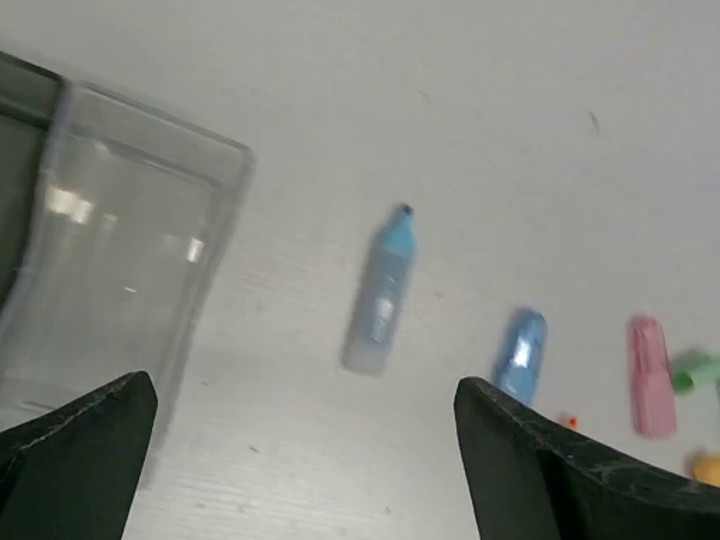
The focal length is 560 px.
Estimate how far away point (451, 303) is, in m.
0.348
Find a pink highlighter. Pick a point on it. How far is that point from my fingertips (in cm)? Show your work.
Where the fingertips would meet: pixel (302, 387), depth ≈ 14.9 cm
Pink highlighter: pixel (650, 375), depth ≈ 37.9 cm
Ahead = object depth - fingertip depth = 37.9 - 14.9 = 23.0 cm
Right of the fingertips ≈ 23.2 cm
Down from the fingertips ≈ 1.8 cm
Total distance = sqrt(ahead^2 + right^2 + down^2) = sqrt(23.0^2 + 23.2^2 + 1.8^2) = 32.7 cm
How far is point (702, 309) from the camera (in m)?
0.403
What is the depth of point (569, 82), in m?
0.364
